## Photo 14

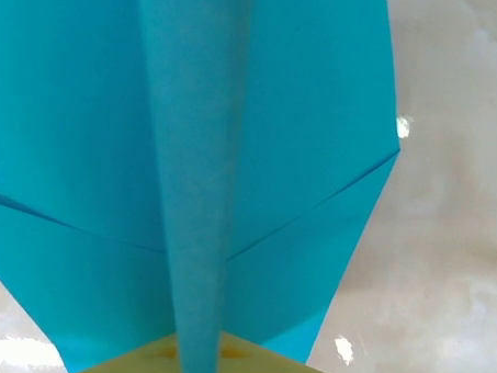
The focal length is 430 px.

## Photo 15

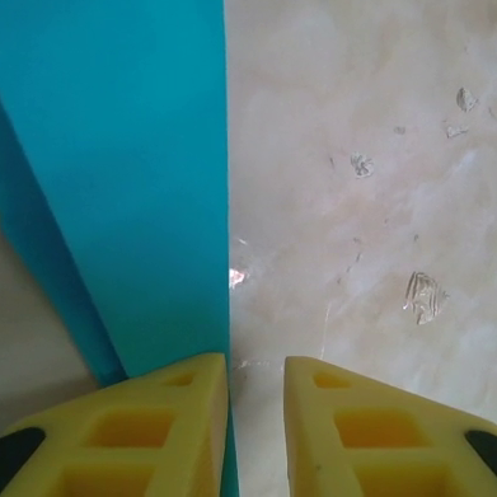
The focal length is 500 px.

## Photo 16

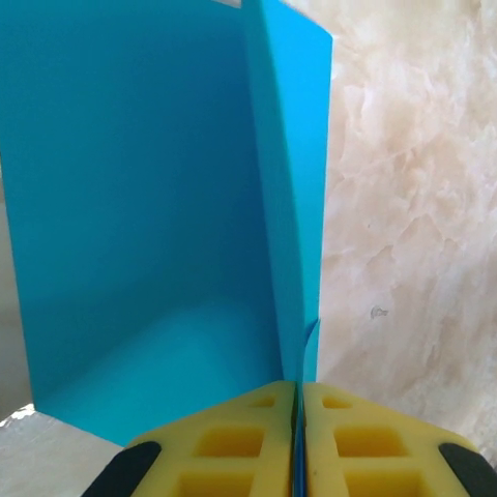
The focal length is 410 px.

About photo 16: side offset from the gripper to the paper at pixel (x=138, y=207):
left 0.039 m
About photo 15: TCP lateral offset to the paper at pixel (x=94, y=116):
left 0.025 m
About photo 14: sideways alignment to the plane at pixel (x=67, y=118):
left 0.029 m
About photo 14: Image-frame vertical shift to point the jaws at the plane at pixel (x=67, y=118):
up
